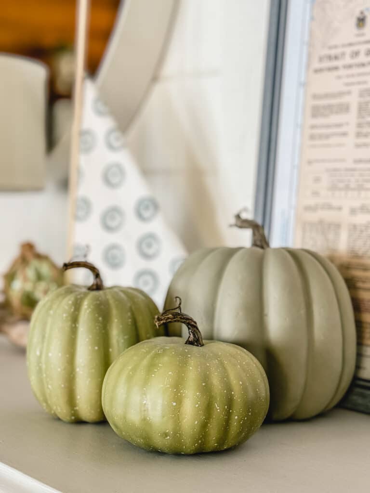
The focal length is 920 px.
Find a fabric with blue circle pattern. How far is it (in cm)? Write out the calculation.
Position in the image: (119, 211)
Opposite edges: (85, 81), (160, 306)
Size in the image = √((160 − 85)² + (306 − 81)²) = 237 px
Physical size ≈ 27.3 cm
Distance from the camera = focal length × physical size ÷ size in the image = 920 × 27.3 ÷ 237 = 106.0 cm
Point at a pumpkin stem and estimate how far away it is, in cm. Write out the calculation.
Position in the image: (181, 319)
Opposite edges: (165, 310), (204, 343)
Size in the image = √((204 − 165)² + (343 − 310)²) = 51 px
Physical size ≈ 3.9 cm
Distance from the camera = focal length × physical size ÷ size in the image = 920 × 3.9 ÷ 51 = 70.4 cm
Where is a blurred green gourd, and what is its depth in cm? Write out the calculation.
Position in the image: (29, 280)
Opposite edges: (15, 314), (41, 254)
Size in the image = √((41 − 15)² + (314 − 254)²) = 65 px
Physical size ≈ 7.6 cm
Distance from the camera = focal length × physical size ÷ size in the image = 920 × 7.6 ÷ 65 = 107.6 cm
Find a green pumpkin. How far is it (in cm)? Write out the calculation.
Position in the image: (275, 317)
Opposite edges: (200, 250), (347, 386)
Size in the image = √((347 − 200)² + (386 − 250)²) = 200 px
Physical size ≈ 16.6 cm
Distance from the camera = focal length × physical size ÷ size in the image = 920 × 16.6 ÷ 200 = 76.4 cm
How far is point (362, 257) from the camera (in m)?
0.833
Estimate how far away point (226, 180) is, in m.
1.027
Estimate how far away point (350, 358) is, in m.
0.794
